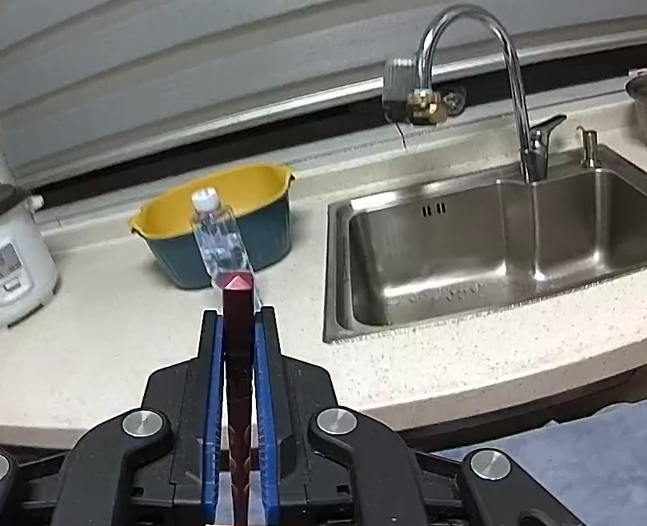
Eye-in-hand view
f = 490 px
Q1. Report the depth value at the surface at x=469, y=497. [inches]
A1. Around 2.8 inches.

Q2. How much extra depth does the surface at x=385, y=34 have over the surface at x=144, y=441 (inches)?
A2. Around 31.4 inches.

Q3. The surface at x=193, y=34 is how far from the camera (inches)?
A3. Around 34.2 inches.

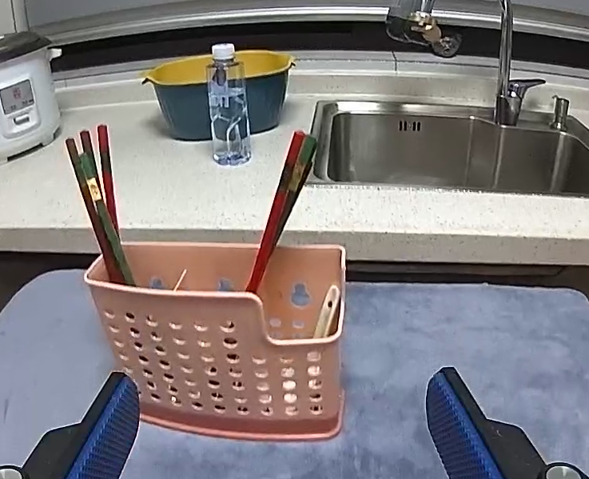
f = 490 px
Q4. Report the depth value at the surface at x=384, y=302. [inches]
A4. Around 20.6 inches.

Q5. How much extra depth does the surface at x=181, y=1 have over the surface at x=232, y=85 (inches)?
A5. Around 12.8 inches.

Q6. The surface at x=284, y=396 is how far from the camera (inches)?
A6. Around 13.9 inches.

